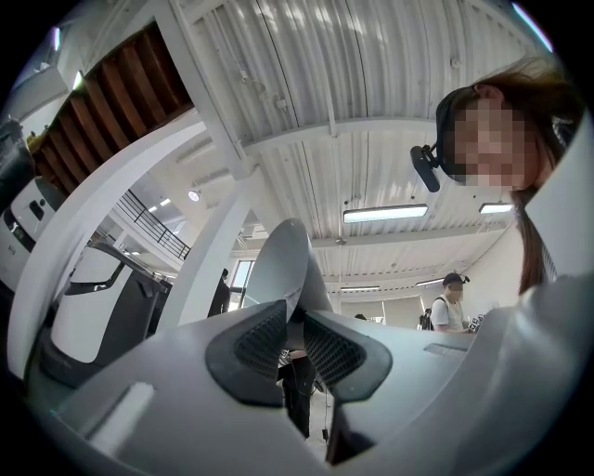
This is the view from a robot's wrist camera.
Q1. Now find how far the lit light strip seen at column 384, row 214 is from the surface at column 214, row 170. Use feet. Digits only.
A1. 16.7

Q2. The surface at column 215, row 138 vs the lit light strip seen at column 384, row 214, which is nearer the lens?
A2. surface at column 215, row 138

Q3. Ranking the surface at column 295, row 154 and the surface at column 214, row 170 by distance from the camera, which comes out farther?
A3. surface at column 214, row 170

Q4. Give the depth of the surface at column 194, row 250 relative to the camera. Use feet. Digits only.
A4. 3.1

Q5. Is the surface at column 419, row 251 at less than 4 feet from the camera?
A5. No

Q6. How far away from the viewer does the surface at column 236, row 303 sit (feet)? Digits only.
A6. 21.5

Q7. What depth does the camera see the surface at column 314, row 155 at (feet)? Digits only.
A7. 5.0

